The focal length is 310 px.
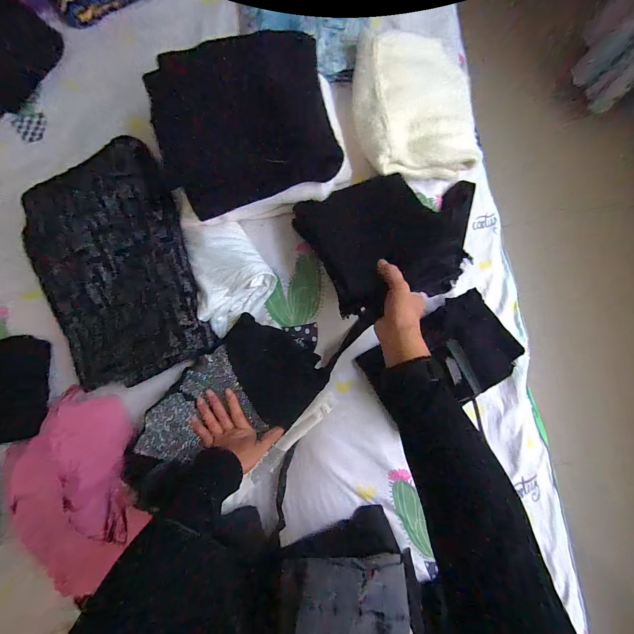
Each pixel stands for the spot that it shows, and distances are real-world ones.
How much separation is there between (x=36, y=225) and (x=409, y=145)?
68.4 cm

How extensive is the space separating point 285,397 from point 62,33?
2.802 feet

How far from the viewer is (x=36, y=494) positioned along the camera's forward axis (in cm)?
48.1

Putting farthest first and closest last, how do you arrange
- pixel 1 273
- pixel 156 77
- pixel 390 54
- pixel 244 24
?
pixel 1 273, pixel 244 24, pixel 390 54, pixel 156 77

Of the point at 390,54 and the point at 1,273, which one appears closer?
the point at 390,54

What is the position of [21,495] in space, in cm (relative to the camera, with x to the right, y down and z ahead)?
(-46.1, 27.8, 48.0)

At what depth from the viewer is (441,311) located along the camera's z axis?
0.512 meters

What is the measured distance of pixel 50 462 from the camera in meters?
0.488

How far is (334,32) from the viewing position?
1.854 ft

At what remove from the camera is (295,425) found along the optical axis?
0.536 meters

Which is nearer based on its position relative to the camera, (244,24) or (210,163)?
(210,163)

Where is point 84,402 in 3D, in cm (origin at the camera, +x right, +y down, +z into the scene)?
(-38.6, 14.2, 51.1)

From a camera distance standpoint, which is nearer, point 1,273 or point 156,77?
point 156,77

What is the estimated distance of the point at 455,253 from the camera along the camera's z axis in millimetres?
575

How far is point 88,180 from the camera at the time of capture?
52.7 centimetres

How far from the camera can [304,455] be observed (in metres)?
0.542

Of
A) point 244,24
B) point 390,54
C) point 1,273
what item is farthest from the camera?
point 1,273

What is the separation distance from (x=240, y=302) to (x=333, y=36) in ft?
1.698

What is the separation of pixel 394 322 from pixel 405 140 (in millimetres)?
343

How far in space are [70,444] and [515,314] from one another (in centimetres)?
79.8

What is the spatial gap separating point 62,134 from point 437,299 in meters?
0.831

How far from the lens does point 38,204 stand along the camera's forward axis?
551 mm

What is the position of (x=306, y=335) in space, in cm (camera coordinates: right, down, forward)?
(-1.9, 3.3, 55.0)
